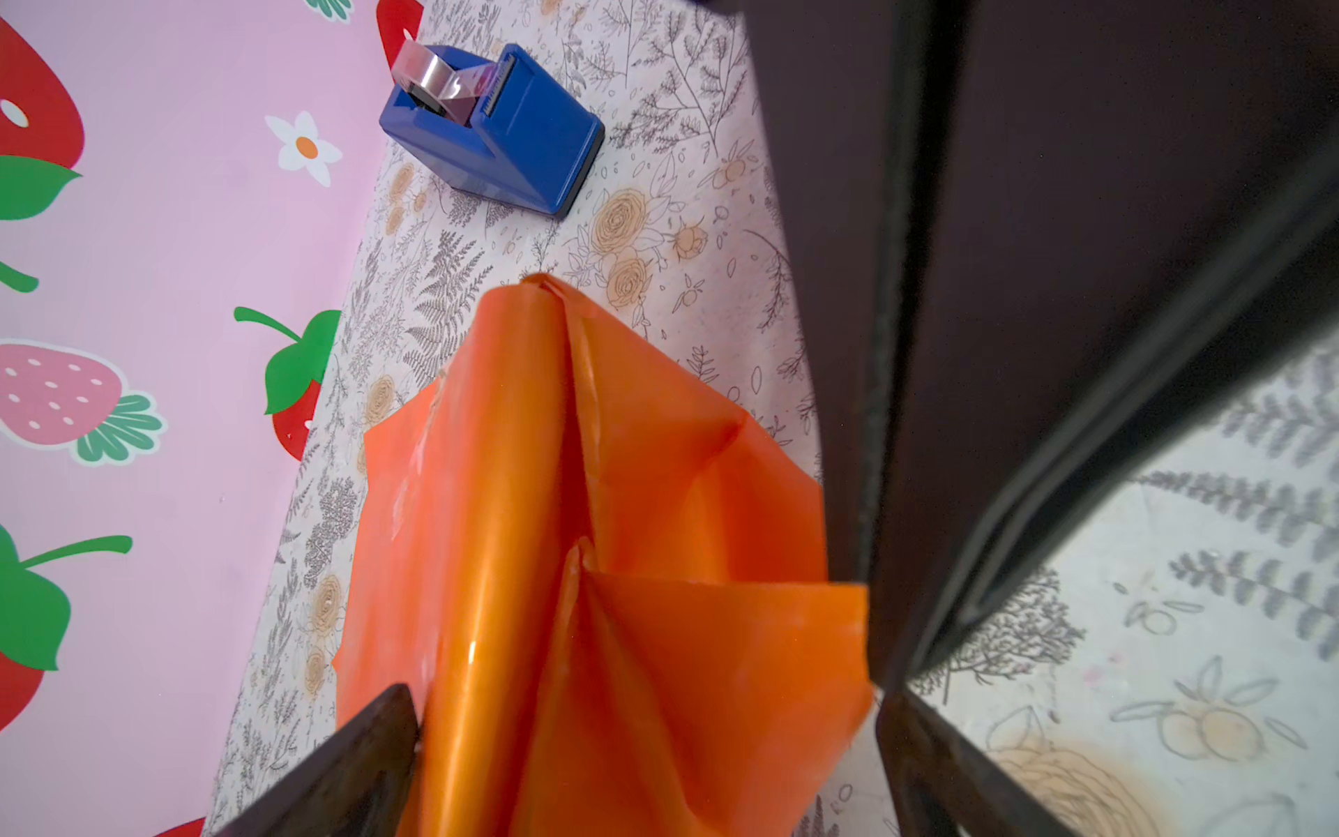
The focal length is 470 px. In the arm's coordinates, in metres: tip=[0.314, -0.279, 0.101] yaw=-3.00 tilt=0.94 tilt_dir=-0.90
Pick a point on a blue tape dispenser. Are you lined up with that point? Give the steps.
Blue tape dispenser: at (490, 123)
Where the gripper would land if it went straight down: (795, 654)
Error right in the image ≈ -0.116 m
Error up in the image ≈ 0.237 m
Image right, in the arm's axes = (cos(yaw), sin(yaw)) = (cos(-3.00), sin(-3.00)) = (-0.990, -0.141)
Image up, in the arm's axes = (-sin(yaw), cos(yaw)) = (0.141, -0.990)
Move = error right × image right + error up × image up = -0.116 × (-0.990, -0.141) + 0.237 × (0.141, -0.990) = (0.148, -0.218) m
Goal = tip + move = (0.314, -0.279) + (0.148, -0.218) = (0.462, -0.497) m
Distance to move = √(0.148² + (-0.218)²) = 0.263 m
Lined up (within 0.02 m)? 0.263 ≥ 0.02, so no
